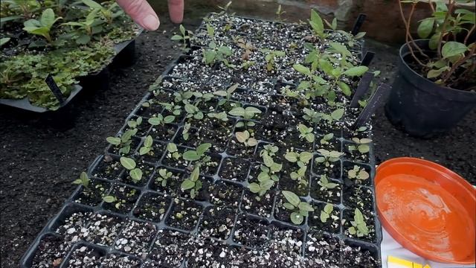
### Could you figure out which of the plastic plant tag @ (372,105) and the spot at pixel (404,140) is farther away?
the spot at pixel (404,140)

### Estimate the distance between the camera and the spot at pixel (471,229).
about 71.0 centimeters

### depth of the spot at pixel (305,163)
about 69.1 centimeters

### I'd like the distance from the camera to the spot at pixel (454,187).
about 75.3 centimeters

### how far is the plastic plant tag @ (372,105) from the spot at pixel (454,187) in real life
about 21.4 centimeters

### Next, the distance between the spot at pixel (471,229) and the spot at pixel (404,140).
about 26.4 centimeters

